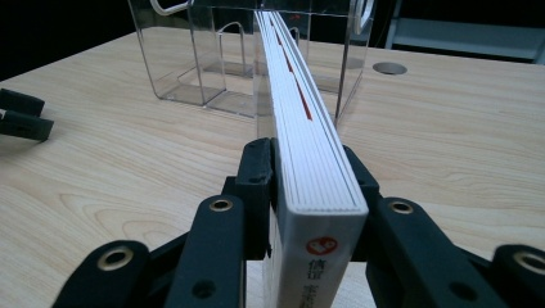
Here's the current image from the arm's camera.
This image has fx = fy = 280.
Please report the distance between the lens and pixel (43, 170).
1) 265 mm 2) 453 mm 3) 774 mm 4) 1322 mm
1
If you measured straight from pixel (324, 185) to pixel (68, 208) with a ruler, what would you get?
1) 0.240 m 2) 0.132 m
1
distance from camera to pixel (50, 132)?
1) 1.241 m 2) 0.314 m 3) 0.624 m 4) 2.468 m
2
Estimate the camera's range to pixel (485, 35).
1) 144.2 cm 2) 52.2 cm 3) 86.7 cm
1
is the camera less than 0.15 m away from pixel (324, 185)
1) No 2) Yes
2
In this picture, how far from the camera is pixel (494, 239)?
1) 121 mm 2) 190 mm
2
